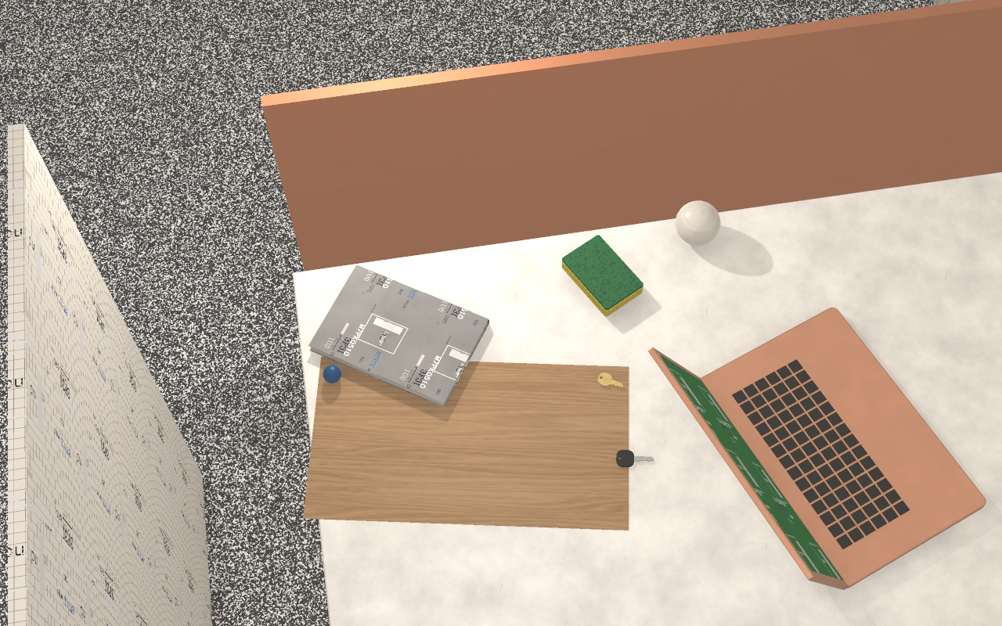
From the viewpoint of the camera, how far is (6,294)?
3.001m

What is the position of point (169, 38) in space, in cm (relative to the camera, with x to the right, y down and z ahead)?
(-74.6, -61.7, 330.9)

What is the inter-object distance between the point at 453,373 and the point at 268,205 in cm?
113.8

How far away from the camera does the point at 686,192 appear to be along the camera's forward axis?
102.74 inches

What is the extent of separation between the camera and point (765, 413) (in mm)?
2055

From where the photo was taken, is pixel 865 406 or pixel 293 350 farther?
pixel 293 350

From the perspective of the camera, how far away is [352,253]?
2.612 m

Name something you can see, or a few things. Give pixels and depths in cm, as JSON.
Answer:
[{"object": "book", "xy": [399, 335], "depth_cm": 211.7}, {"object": "key", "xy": [629, 458], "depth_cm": 203.6}]

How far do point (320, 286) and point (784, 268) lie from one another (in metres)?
0.688

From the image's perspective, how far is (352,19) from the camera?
3330mm

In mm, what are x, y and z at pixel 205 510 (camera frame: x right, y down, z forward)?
(-558, 373, 2775)

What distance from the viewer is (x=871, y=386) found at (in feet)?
6.807

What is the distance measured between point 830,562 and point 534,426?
442 mm

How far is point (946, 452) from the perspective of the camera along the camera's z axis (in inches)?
79.75

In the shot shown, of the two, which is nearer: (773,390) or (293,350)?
(773,390)

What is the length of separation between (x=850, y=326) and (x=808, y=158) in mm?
539

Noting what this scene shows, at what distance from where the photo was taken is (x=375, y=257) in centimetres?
263.4

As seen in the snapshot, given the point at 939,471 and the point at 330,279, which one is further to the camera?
the point at 330,279
